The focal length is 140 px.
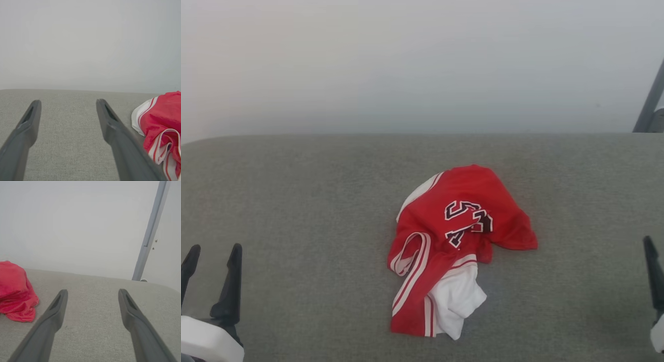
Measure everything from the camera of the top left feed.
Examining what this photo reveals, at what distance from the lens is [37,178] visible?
234 millimetres

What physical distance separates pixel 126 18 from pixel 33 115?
1.927 feet

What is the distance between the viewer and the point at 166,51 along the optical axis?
0.675 meters

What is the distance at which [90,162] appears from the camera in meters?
0.274

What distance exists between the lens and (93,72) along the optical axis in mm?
654

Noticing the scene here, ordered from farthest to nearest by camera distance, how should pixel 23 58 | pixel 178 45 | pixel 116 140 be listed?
pixel 178 45 > pixel 23 58 > pixel 116 140

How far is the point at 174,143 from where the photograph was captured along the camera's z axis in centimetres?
29.0

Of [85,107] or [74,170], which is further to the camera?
[85,107]

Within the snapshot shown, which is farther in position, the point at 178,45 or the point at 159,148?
the point at 178,45

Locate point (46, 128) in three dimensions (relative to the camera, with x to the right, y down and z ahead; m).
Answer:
(-0.106, 0.093, 0.331)

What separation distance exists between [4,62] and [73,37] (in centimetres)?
31.5

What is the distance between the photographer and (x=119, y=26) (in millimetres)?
568

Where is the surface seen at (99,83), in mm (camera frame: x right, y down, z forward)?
(43, -32, 696)

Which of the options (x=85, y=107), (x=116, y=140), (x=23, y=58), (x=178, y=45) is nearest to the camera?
(x=116, y=140)

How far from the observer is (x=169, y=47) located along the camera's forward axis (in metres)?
0.665

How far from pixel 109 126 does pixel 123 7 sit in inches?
22.62

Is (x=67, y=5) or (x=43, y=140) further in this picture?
(x=67, y=5)

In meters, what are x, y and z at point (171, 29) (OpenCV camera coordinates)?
(0.338, -0.261, 0.620)

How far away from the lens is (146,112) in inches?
13.48

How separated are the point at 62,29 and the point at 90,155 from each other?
1.489ft

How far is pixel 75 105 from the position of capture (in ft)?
1.398

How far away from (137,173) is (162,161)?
28.2cm
